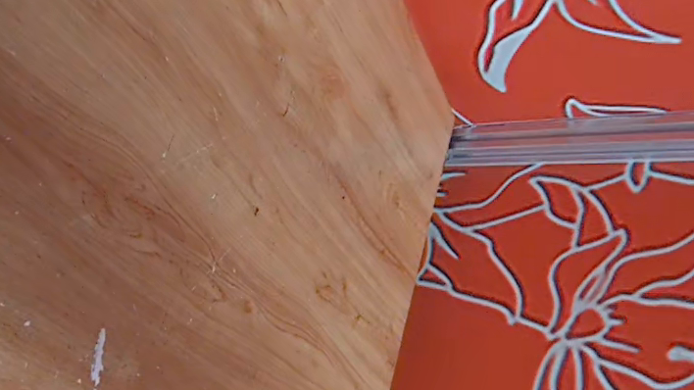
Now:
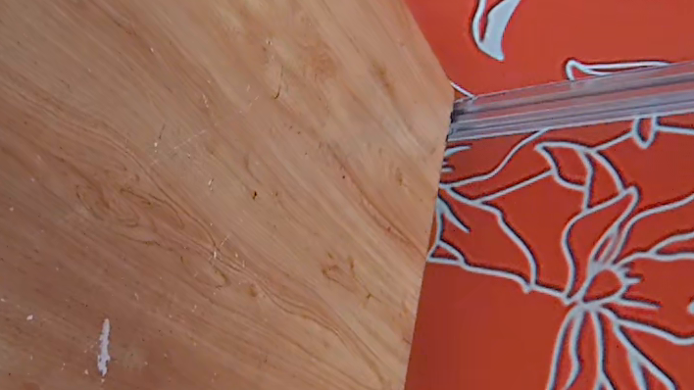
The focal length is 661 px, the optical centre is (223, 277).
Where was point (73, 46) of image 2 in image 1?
[89, 51]
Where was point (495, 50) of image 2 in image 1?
[498, 82]
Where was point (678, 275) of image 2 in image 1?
[660, 320]
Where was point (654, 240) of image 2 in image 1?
[639, 284]
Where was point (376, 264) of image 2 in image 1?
[368, 286]
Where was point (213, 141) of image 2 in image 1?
[220, 155]
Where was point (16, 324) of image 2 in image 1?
[13, 330]
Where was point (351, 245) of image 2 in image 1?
[345, 266]
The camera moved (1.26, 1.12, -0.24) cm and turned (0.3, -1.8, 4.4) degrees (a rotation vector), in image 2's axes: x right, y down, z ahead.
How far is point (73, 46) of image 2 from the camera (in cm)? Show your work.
Same point in image 1: (89, 51)
Lens distortion: small, but non-square pixels can throw off triangulation
Depth by eye ≈ 34.4 cm
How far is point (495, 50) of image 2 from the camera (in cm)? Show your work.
Same point in image 1: (498, 82)
Lens distortion: small, but non-square pixels can throw off triangulation
Depth by eye ≈ 71.3 cm
